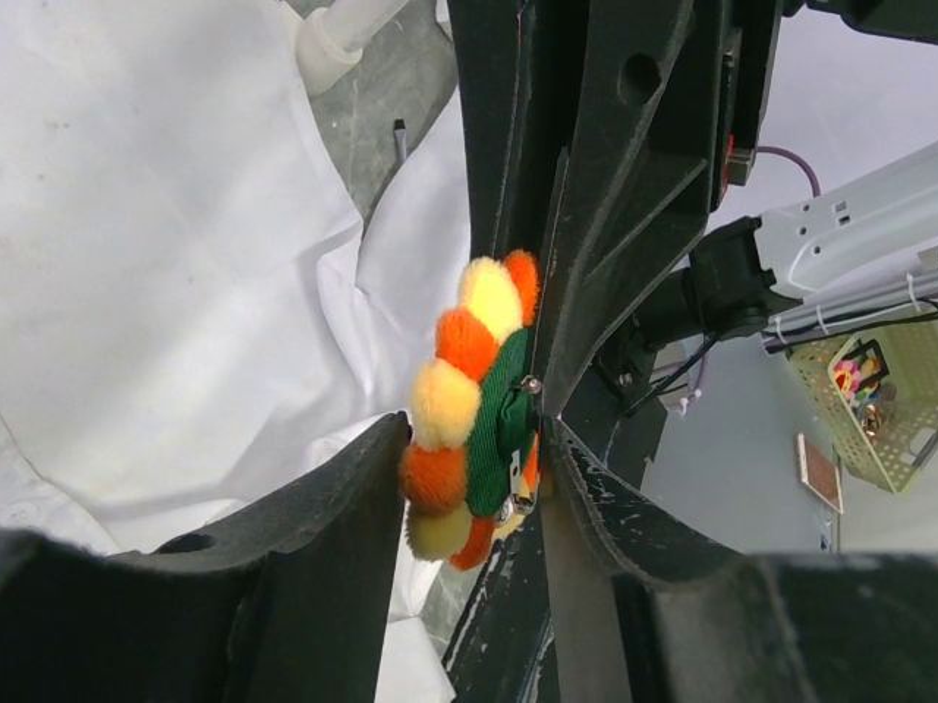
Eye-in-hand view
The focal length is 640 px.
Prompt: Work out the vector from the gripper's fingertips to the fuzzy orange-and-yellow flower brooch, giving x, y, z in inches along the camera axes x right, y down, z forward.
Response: [0.0, 0.1, -1.1]

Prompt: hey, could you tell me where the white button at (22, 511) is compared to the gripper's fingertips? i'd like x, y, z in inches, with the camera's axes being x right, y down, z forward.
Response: [-6.5, 1.5, 2.9]

